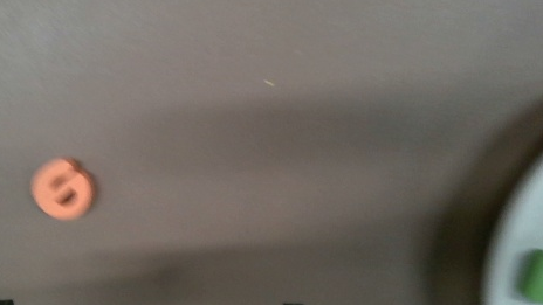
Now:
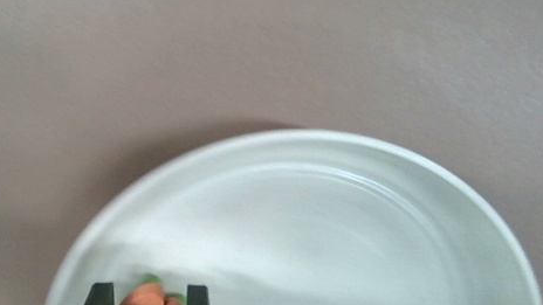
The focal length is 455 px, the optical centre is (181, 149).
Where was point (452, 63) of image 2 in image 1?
out of view
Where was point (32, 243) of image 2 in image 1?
[416, 263]
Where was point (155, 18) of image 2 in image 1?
[466, 31]
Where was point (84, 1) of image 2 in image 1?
[402, 43]
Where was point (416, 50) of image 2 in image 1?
out of view
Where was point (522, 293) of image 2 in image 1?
out of view
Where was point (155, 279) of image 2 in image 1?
out of view
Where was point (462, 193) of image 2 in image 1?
out of view
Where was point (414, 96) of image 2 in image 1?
out of view
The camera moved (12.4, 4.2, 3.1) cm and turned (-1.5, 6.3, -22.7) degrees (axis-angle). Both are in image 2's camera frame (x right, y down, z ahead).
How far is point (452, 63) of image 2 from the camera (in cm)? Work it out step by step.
Match in image 1: out of view, so can't triangulate
Depth ≈ 17.9 cm
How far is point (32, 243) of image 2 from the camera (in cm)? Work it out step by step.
Match in image 1: (416, 263)
Lens distortion: small
With the camera's turn undone = (416, 263) rotated by (1.5, -6.3, 22.7) degrees = (300, 314)
Parallax in x = 300 - 32 = 268 px
Pixels from centre = 300 - 181 = 119 px
Depth = (focal length * move right - pixels from centre * move ahead) / parallax = (455 * 12.4 - 119 * 3.1) / 268 = (5642 - 368.9) / 268 = 5273.1 / 268 = 19.7 cm
